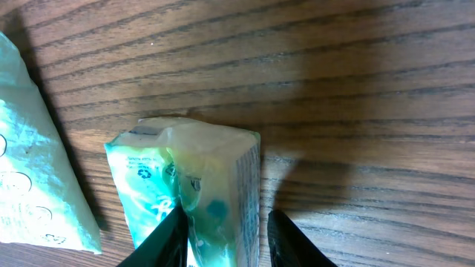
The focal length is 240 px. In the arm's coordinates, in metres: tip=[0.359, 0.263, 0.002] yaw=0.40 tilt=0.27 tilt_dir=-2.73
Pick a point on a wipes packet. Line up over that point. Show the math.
Wipes packet: at (183, 160)
Where the gripper would land: (234, 220)
Error right in the image ≈ -0.012 m
Error up in the image ≈ 0.033 m
Image right, in the arm's axes = (cos(yaw), sin(yaw)) = (cos(0.40), sin(0.40)) = (0.921, 0.389)
Image up, in the arm's axes = (-sin(yaw), cos(yaw)) = (-0.389, 0.921)
Move = error right × image right + error up × image up = -0.012 × (0.921, 0.389) + 0.033 × (-0.389, 0.921) = (-0.024, 0.026) m
New position = tip + move = (0.359, 0.263) + (-0.024, 0.026) = (0.335, 0.289) m
Distance to move = √((-0.024)² + 0.026²) = 0.035 m
Lined up before moving (within 0.02 m)? 0.035 ≥ 0.02, so no
